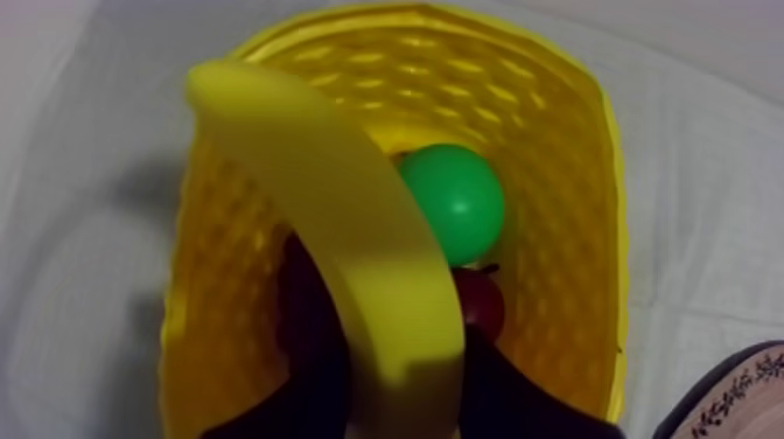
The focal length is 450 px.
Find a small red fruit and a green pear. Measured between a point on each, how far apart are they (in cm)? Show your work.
Small red fruit: pixel (481, 301), depth ≈ 24.6 cm
Green pear: pixel (455, 201), depth ≈ 25.3 cm
Gap in the image plane ≈ 5.8 cm
Depth gap = 25.3 - 24.6 = 0.7 cm
Distance = √(gap in the image plane² + depth gap²) = √(5.8² + 0.7²) = 5.8 cm
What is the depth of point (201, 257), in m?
0.18
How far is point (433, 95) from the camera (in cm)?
29.2
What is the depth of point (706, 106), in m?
0.36
